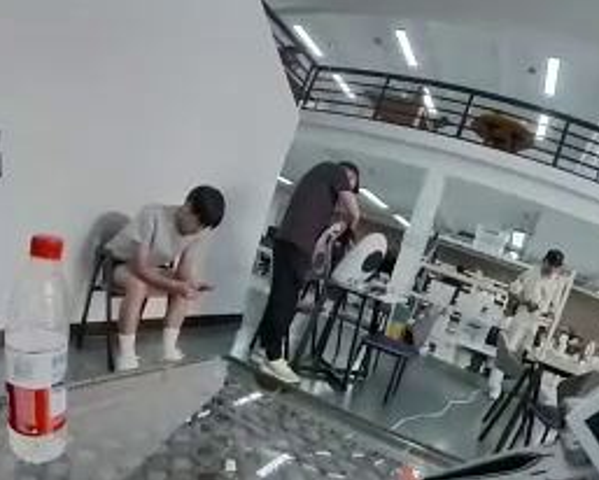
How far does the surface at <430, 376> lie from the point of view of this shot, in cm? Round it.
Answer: 314 cm
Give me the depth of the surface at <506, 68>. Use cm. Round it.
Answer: 562 cm
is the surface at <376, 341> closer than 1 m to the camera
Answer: no
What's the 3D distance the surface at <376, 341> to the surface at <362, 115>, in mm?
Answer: 3747 mm
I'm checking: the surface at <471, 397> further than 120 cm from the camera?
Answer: yes
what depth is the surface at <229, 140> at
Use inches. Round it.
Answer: 109 in
